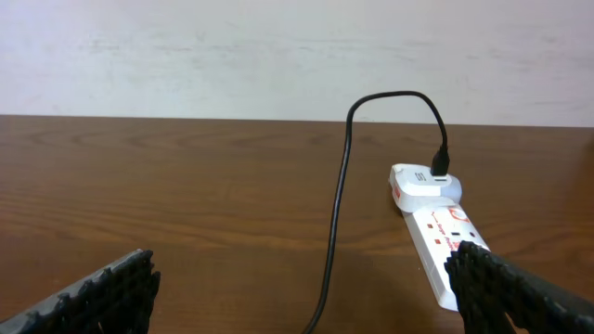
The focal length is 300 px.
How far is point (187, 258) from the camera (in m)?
0.312
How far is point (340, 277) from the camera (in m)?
0.290
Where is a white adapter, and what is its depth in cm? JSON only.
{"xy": [425, 195], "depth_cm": 32.1}
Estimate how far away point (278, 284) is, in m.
0.284
